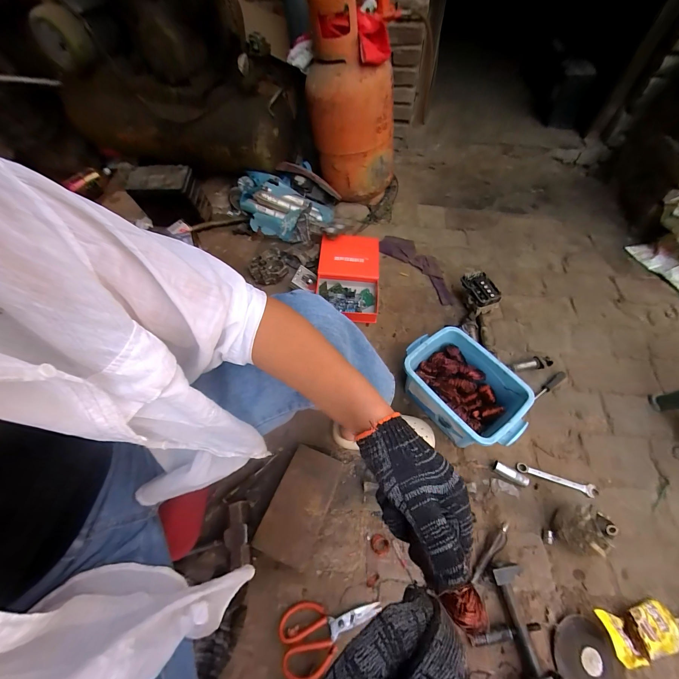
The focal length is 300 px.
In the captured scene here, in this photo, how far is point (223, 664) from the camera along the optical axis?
0.550 meters

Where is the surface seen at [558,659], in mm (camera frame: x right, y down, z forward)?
(398, 582, 542)

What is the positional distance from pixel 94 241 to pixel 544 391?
973mm

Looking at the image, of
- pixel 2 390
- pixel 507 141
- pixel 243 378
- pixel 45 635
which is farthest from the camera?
pixel 507 141

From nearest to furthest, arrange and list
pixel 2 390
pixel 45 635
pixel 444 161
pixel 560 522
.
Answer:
pixel 2 390 → pixel 45 635 → pixel 560 522 → pixel 444 161

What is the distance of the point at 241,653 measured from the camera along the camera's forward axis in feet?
1.865

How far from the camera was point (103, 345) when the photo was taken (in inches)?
8.10

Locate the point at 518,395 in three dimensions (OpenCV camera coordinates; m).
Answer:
(0.418, 0.131, 0.698)

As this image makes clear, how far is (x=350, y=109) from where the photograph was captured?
94.8cm

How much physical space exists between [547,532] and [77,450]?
0.838 m

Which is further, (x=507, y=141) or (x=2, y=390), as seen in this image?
(x=507, y=141)

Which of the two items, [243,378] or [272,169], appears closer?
[243,378]

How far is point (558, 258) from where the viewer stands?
42.16 inches

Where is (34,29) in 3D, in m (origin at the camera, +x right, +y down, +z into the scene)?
(-1.050, -1.065, 1.026)

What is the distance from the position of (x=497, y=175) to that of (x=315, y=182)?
0.862m

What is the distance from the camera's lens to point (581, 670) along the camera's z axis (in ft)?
1.748

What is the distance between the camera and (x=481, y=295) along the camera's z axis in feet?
2.984

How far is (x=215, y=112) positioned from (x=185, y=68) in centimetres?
16.5

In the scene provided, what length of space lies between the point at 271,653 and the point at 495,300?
39.20 inches

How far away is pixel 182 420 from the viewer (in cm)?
31.4

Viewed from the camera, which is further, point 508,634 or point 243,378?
point 508,634

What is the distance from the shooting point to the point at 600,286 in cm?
98.3

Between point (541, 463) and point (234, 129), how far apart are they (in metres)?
1.421
